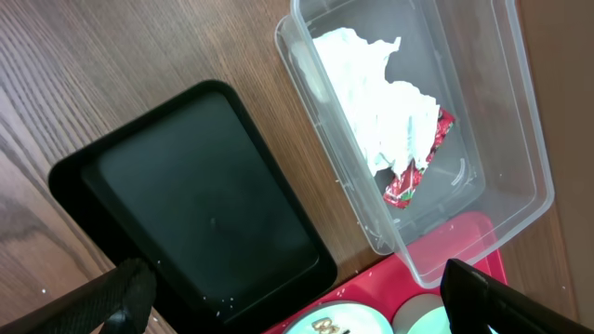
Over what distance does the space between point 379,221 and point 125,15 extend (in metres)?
0.356

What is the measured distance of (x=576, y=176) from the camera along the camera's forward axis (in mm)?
432

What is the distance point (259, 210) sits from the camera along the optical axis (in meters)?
0.358

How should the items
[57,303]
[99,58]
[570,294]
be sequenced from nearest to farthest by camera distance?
[57,303]
[99,58]
[570,294]

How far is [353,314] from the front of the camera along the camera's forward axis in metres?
0.414

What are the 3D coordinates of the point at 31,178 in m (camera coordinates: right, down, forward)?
(-0.264, 0.011, 0.297)

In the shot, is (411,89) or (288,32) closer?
(288,32)

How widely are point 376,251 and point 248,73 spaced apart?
280mm

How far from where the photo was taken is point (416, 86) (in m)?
0.377

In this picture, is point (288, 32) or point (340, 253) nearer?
point (288, 32)

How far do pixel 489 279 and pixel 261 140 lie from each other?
285 millimetres

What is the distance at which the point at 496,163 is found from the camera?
0.376m

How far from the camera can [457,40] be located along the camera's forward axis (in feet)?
1.174

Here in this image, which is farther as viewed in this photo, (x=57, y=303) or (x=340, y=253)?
(x=340, y=253)

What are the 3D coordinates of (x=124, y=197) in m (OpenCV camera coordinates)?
(-0.184, 0.033, 0.319)

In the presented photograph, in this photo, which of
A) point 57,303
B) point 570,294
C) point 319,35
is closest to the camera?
point 57,303

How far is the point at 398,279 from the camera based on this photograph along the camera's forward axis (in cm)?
43.0

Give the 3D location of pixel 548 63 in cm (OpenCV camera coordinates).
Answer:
(32.9, -13.5, 39.0)

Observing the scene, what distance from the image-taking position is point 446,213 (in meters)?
0.419

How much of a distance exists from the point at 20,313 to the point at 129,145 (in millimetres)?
217

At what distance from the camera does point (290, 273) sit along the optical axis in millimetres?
385

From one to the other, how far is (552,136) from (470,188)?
5.92 inches

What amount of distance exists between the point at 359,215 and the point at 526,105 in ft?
0.710
